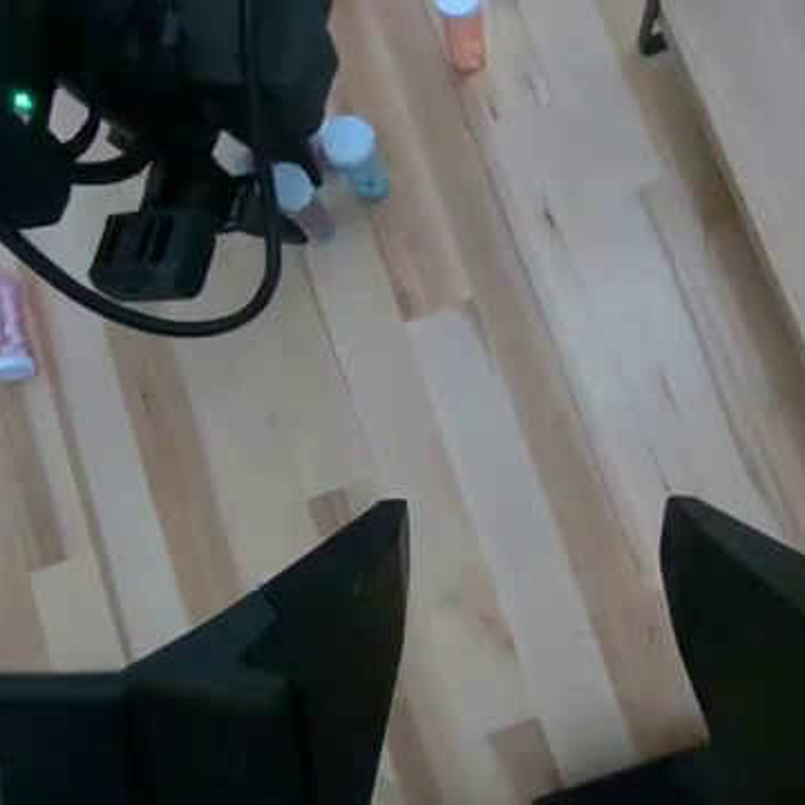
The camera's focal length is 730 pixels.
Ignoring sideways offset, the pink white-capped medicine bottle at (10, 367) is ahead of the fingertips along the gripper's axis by 312 mm.
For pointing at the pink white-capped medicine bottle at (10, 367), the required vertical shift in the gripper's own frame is down.
